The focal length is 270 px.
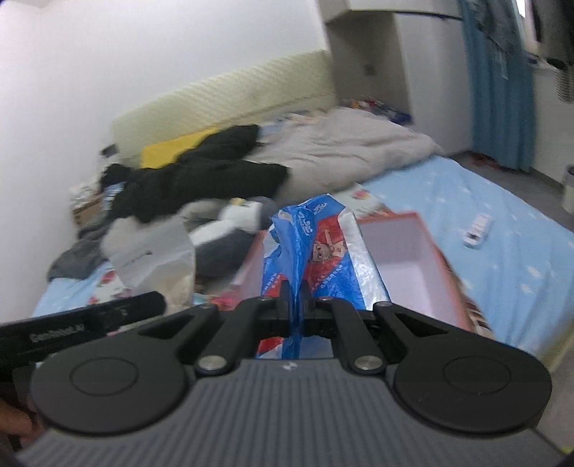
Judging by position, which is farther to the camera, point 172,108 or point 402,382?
point 172,108

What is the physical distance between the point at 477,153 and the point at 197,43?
258.7 cm

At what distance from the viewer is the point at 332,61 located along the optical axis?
1840mm

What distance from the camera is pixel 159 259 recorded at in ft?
0.658

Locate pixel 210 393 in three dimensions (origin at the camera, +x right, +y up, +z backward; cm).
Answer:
(-1.8, -3.8, -4.9)

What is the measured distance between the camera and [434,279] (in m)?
0.367

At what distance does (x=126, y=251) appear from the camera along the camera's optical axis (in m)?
0.201

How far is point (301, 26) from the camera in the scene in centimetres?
171.7

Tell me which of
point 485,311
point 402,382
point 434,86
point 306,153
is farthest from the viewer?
point 434,86

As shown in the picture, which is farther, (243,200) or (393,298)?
(243,200)

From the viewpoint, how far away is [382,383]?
52 millimetres

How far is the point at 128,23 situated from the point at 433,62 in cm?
244.5

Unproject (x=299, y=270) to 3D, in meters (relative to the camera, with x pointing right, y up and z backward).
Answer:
(0.004, -0.026, -0.146)

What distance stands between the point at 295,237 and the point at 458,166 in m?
0.889

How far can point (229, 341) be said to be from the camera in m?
0.072

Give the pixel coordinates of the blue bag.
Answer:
[316, 244]

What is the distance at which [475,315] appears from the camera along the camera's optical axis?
0.264 m

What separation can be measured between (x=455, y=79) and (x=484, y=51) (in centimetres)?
40.8
